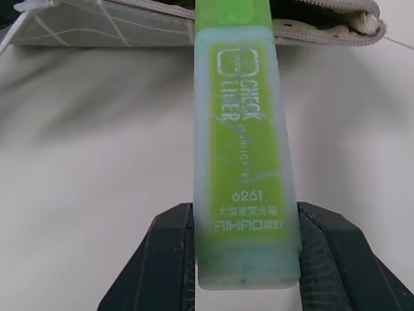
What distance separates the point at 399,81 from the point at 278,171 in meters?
0.16

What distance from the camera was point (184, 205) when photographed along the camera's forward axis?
0.09 m

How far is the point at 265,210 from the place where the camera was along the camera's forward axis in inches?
3.39

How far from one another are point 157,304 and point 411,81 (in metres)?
0.21

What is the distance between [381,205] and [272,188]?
0.10 metres

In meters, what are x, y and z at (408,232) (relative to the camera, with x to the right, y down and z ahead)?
(0.082, 0.031, 0.159)

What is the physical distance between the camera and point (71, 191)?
171mm

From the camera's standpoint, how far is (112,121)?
0.655 feet

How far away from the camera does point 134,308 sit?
0.06 m

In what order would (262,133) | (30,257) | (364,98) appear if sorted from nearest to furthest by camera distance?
(262,133) → (30,257) → (364,98)

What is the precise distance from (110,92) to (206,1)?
106 mm

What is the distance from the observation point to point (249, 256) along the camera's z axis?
0.08m

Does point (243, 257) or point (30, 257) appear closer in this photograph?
point (243, 257)

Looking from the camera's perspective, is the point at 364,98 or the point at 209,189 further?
the point at 364,98

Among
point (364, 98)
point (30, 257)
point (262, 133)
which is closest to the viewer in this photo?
point (262, 133)

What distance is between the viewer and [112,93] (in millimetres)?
213

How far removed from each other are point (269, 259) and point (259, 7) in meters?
0.07

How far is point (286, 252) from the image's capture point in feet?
0.27

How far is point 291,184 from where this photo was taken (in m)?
0.09

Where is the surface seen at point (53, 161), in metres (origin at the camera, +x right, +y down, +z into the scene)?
(-0.072, 0.003, 0.184)

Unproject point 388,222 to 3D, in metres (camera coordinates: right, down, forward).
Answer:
(0.075, 0.027, 0.162)

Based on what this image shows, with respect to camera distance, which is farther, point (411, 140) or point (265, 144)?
point (411, 140)

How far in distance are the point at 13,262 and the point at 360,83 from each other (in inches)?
7.47
